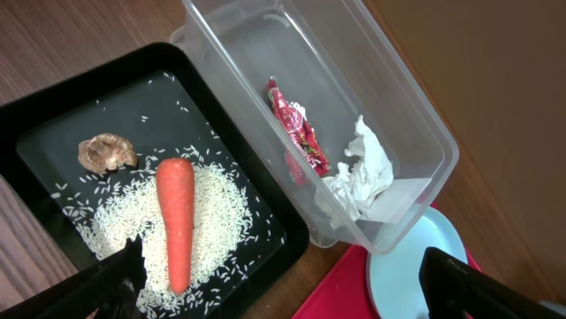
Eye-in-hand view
> Of the two, the surface at (430, 120) and the surface at (112, 144), which is closest to the camera?
The surface at (112, 144)
> Which is closest to the camera between the surface at (302, 31) and the surface at (231, 252)?
The surface at (231, 252)
> I'm trying to tell which is farther from the camera, the surface at (365, 121) or the surface at (330, 284).
The surface at (365, 121)
> I need the actual distance from the surface at (365, 121) to the surface at (302, 31), not the on-screen one. No need to be exact.
6 in
> Estimate the distance from the camera to the surface at (225, 250). No need to be exact.
12 in
> The surface at (430, 120) from the surface at (231, 252), distance? No need to be exact.
11 in
